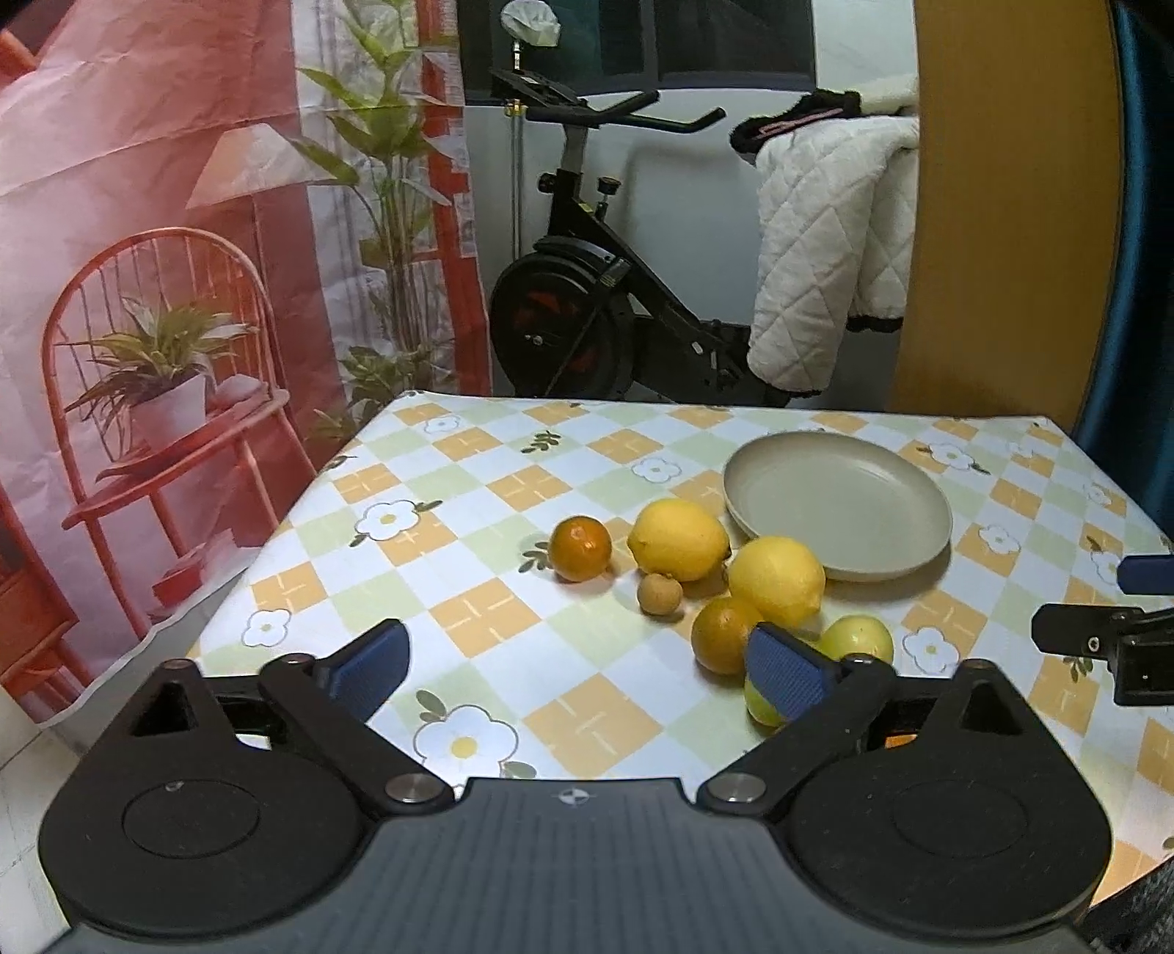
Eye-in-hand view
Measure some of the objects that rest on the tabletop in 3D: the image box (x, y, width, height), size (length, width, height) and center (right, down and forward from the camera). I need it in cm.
1. yellow lemon: [728, 536, 97, 91], [5.4, 4.0, 5.2], [11.4, 7.2, 31.3] cm

